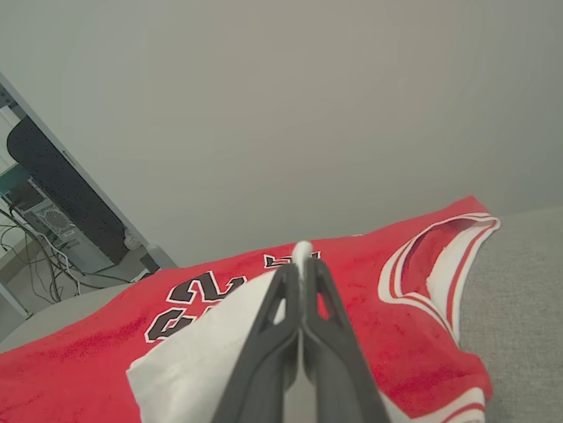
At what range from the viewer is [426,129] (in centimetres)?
51.2

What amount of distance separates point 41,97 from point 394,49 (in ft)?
1.959

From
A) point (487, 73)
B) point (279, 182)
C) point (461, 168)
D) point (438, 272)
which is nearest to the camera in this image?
point (438, 272)

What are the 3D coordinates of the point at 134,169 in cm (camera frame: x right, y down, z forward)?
(-27.1, -7.7, 72.6)

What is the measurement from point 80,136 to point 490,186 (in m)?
0.692

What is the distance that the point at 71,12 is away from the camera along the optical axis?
1.842ft

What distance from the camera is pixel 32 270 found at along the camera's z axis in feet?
5.539

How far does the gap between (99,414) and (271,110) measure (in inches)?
16.79

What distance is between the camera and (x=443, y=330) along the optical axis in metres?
0.221

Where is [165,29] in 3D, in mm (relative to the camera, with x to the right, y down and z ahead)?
(-160, -253, 538)

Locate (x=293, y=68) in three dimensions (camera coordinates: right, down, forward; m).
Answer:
(0.016, -0.193, 0.520)

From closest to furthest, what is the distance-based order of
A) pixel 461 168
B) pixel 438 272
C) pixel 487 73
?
pixel 438 272, pixel 487 73, pixel 461 168

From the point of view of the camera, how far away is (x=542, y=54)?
1.364 feet

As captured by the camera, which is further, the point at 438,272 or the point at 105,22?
the point at 105,22

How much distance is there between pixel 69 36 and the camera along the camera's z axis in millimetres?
587

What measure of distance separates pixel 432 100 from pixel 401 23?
0.104 m

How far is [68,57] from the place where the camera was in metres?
0.611

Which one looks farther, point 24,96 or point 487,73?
point 24,96

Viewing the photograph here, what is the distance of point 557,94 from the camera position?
0.434 m

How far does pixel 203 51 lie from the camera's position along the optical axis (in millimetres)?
542

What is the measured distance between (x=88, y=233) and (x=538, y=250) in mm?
1288

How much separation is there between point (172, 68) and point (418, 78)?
1.145 feet

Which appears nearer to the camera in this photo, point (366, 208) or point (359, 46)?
point (359, 46)
